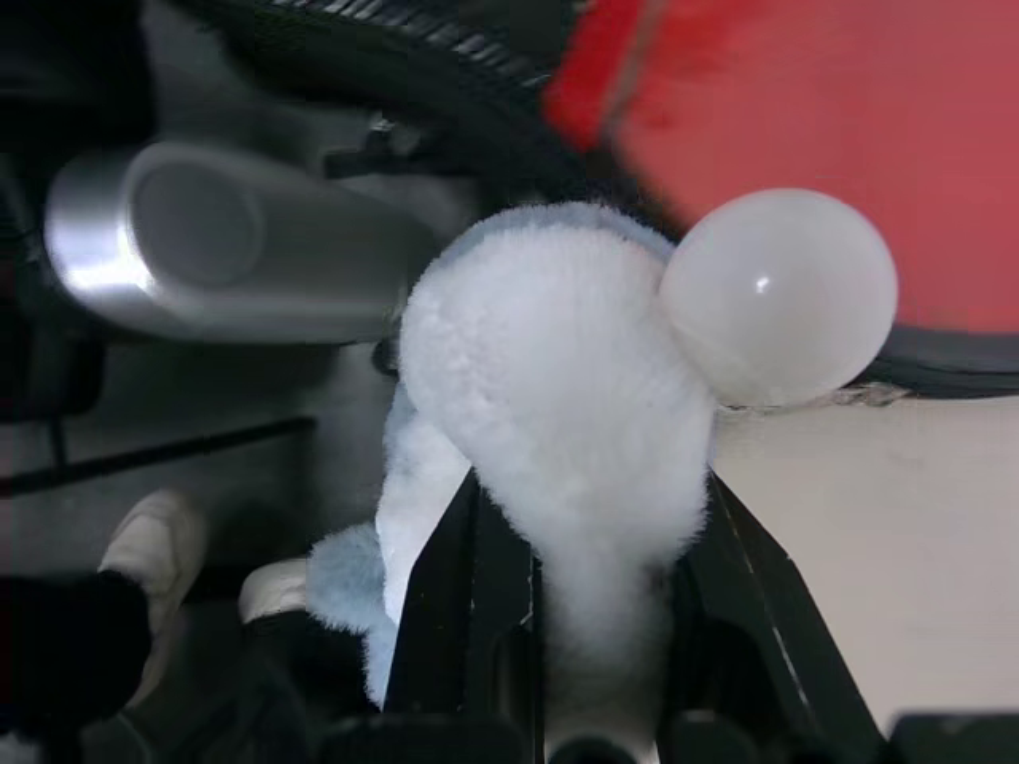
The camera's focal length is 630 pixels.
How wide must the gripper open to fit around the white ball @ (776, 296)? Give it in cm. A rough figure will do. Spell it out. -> Two centimetres.
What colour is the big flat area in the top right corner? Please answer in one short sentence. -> It is red.
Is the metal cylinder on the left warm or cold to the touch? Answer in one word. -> Unknown
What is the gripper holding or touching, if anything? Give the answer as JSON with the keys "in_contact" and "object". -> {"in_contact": true, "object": "fluffy white and pale blue plush item"}
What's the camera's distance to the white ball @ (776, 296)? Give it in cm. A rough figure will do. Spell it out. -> Six centimetres.
